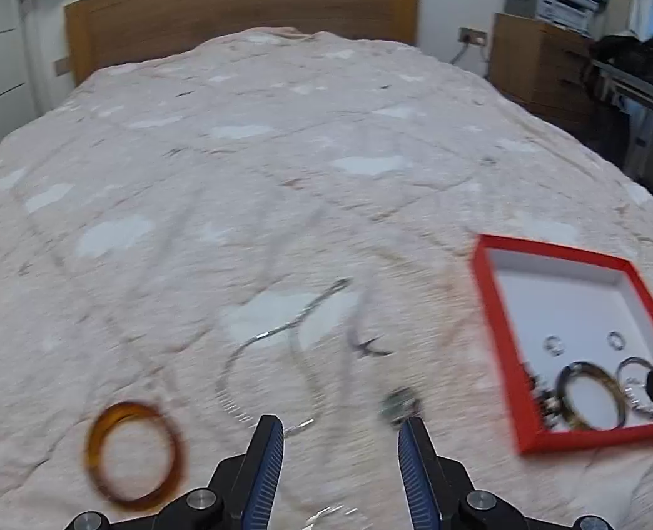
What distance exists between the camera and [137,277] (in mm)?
350

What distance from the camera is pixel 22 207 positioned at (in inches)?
20.23

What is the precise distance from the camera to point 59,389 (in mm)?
243

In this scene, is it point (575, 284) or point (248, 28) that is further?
point (248, 28)

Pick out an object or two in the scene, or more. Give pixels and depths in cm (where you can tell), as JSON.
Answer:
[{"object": "small dark trinket", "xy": [399, 406], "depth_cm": 24.9}, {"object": "red box", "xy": [515, 368], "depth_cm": 24.2}, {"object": "amber bangle", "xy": [135, 456]}, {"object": "silver chain", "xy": [269, 340]}]

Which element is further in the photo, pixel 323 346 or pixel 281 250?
pixel 281 250

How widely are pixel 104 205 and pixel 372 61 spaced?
98.9cm

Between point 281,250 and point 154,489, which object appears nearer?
point 154,489

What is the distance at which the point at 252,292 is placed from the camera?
334mm

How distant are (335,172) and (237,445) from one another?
0.406 m

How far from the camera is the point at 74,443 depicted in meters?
0.211

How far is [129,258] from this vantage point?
37.6cm

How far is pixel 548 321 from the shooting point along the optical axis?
0.313 metres

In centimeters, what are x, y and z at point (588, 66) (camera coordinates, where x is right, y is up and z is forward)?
(113.0, 95.1, 126.1)

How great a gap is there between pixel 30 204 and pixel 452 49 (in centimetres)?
192.2

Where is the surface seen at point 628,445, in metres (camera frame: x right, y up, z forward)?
(0.239, -0.131, 0.208)

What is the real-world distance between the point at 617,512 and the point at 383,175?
1.590ft

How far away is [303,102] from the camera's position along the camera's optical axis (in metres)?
0.841
